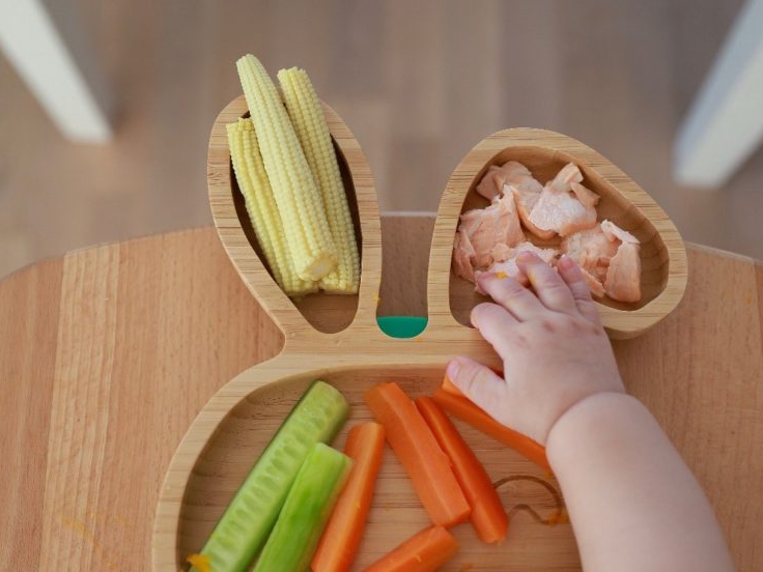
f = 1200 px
The physical width of the salmon piece near <485, 234> comes out to 2 centimeters.
Based on the photo, the length of the baby corn cob near <322, 175> is estimated at 9 centimeters.
From one end to the other, the salmon piece near <485, 234> is roughly 3 centimeters.
